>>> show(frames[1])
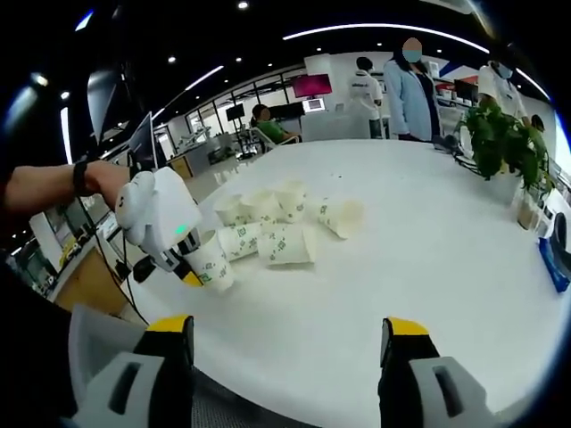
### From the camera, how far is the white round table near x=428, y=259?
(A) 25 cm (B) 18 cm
(A)

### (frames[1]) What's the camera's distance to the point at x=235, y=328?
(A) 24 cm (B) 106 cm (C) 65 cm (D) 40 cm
(A)

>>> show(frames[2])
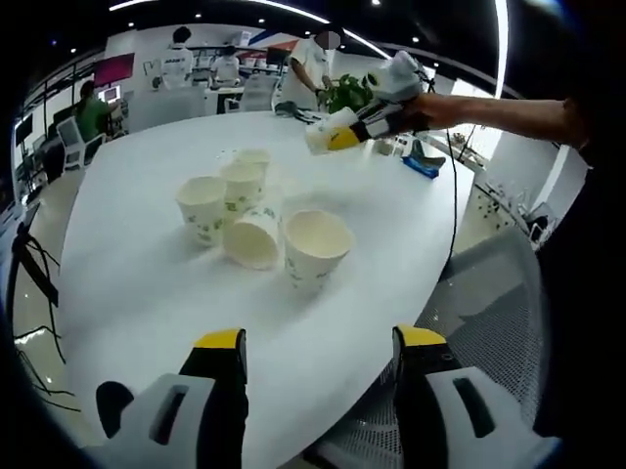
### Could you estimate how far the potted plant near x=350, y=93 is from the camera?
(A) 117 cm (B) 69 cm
(B)

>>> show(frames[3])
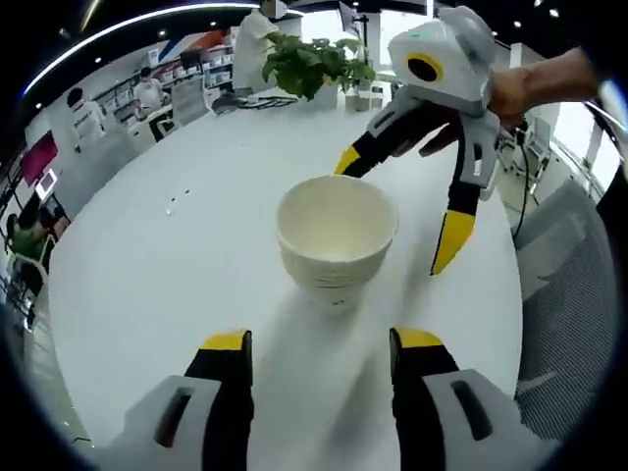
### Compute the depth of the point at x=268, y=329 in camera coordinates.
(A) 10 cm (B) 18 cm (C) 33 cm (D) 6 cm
(B)

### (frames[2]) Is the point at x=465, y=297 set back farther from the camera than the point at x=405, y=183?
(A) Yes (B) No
(B)

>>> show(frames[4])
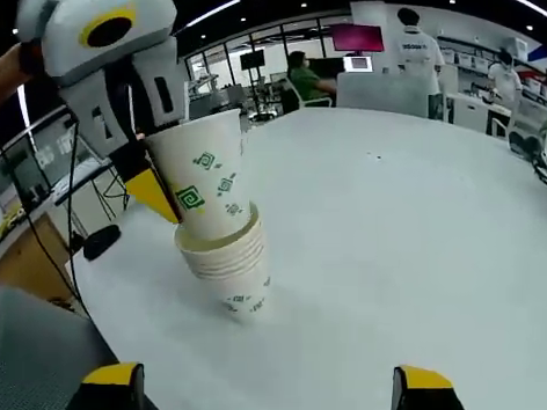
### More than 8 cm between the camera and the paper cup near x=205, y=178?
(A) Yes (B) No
(A)

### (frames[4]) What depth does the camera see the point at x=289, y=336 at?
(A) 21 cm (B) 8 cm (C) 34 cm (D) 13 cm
(A)

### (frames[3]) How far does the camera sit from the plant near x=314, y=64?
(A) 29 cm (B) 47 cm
(B)

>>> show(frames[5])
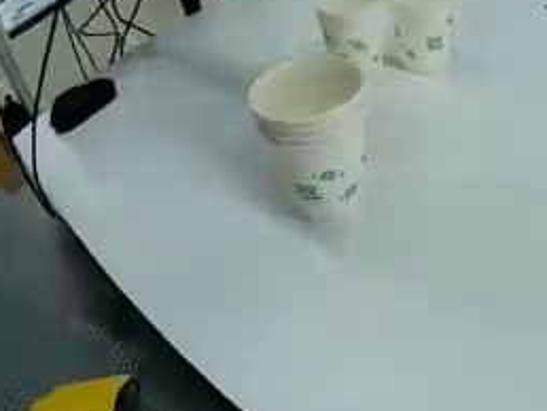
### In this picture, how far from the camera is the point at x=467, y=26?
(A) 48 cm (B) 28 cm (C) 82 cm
(A)

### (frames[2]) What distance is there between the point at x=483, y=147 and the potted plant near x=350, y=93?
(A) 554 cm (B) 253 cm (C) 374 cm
(C)

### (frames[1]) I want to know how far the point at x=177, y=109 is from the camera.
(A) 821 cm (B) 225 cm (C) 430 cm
(C)

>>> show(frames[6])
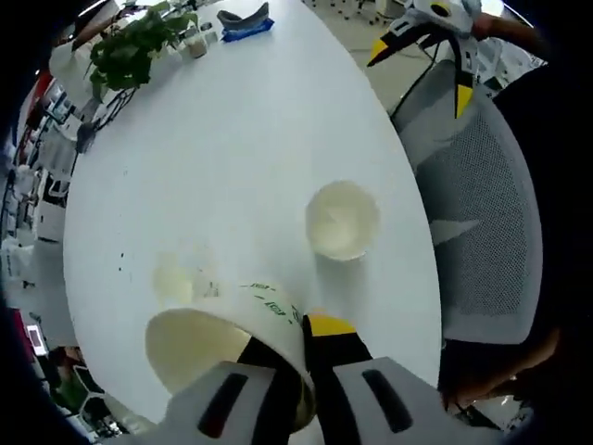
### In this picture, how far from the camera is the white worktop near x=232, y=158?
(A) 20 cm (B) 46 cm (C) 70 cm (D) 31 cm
(D)

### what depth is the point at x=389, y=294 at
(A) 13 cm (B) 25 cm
(B)

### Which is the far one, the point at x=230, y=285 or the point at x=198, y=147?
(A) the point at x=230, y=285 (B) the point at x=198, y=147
(B)

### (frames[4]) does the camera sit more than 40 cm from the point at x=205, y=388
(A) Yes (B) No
(B)

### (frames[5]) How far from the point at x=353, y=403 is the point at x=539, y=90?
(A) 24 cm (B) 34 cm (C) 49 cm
(B)

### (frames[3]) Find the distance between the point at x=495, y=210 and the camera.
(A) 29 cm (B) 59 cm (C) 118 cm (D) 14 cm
(A)

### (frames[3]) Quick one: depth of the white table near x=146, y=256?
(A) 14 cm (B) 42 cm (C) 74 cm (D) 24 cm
(D)

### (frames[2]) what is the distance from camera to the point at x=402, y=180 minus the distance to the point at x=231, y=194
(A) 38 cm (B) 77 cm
(A)

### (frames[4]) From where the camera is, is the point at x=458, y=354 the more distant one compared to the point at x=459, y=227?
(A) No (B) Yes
(A)

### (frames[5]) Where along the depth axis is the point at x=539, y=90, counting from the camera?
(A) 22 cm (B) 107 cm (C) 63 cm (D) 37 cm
(D)

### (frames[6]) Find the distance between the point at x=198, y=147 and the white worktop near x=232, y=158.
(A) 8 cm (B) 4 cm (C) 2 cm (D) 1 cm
(A)

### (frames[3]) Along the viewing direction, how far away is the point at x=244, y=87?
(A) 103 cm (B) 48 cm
(A)

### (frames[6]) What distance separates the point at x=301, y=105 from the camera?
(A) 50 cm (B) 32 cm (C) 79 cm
(B)

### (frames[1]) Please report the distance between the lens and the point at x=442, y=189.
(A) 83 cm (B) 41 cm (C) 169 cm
(B)

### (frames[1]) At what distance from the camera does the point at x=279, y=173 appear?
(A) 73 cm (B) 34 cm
(A)

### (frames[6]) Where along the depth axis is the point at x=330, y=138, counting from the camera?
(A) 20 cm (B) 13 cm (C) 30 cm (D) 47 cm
(C)

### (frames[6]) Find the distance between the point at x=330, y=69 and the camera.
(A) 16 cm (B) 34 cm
(B)

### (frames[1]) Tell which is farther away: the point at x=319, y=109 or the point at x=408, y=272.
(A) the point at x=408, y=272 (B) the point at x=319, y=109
(B)

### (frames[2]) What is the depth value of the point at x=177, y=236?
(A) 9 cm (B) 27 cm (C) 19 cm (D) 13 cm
(B)

